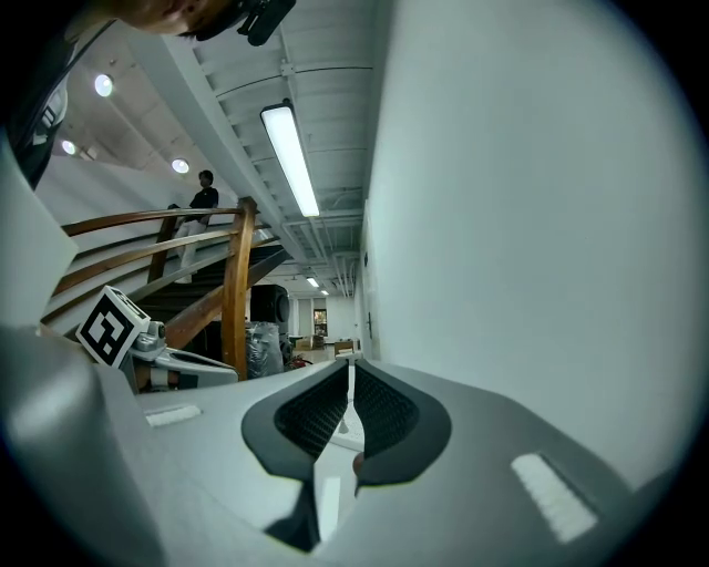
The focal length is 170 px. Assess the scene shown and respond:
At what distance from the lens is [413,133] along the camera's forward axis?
1.332ft

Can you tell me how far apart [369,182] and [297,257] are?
87.21 inches

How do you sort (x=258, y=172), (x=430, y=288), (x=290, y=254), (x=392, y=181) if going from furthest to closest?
(x=290, y=254), (x=258, y=172), (x=392, y=181), (x=430, y=288)

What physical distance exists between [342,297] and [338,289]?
1.059ft

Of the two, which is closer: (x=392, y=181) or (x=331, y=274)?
(x=392, y=181)

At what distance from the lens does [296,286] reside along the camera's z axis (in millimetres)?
3723

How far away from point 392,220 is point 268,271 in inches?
75.99

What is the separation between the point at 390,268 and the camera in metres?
0.879

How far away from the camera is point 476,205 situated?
24.0cm

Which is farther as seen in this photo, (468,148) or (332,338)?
(332,338)

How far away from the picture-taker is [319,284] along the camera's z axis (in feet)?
12.043

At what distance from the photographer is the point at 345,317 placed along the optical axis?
4.001 meters

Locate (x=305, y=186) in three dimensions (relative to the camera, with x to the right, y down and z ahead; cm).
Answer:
(-40.8, -80.6, 132.4)

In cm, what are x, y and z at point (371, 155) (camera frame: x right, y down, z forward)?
(14.7, -92.9, 108.9)

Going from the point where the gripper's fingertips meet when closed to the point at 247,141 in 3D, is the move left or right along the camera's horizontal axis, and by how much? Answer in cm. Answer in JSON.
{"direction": "left", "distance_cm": 89.0}

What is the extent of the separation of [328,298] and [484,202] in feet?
13.145

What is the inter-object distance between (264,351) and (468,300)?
1.952m

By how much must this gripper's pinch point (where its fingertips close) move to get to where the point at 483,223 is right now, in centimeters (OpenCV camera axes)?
(22.7, -14.7, 12.5)

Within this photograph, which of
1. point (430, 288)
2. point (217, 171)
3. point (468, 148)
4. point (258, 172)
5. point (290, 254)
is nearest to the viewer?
point (468, 148)

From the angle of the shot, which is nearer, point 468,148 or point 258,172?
point 468,148

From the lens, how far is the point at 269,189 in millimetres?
1682

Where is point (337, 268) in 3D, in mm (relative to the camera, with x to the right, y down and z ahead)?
(-297, -214, 3334)

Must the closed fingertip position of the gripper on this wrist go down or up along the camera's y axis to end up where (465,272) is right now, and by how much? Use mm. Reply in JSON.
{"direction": "up", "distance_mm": 65}

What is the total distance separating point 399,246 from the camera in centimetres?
69.6

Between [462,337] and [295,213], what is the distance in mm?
2351

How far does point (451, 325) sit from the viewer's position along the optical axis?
34.8 cm

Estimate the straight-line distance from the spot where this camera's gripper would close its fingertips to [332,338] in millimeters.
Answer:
4037
